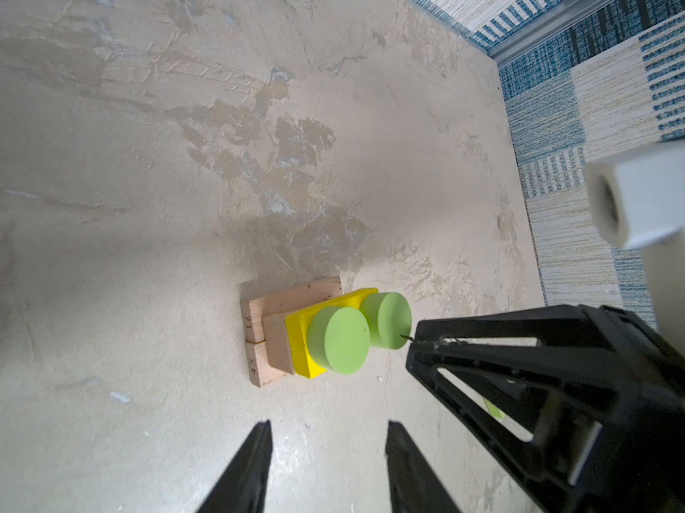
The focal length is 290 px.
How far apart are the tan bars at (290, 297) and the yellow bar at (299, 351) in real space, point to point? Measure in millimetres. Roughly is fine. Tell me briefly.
50 millimetres
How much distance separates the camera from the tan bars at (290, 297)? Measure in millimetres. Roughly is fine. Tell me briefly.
Roughly 193 millimetres from the viewpoint.
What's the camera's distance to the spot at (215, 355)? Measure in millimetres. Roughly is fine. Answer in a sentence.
I'd say 171 millimetres.
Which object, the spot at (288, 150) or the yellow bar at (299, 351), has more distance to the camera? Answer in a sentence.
My answer is the spot at (288, 150).
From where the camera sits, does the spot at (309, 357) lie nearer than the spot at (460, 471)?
Yes.
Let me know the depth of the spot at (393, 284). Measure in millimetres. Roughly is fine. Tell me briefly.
About 286 millimetres.
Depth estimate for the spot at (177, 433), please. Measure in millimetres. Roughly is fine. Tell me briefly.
155 millimetres.
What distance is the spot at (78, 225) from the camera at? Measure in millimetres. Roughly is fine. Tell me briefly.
Roughly 136 millimetres from the viewpoint.
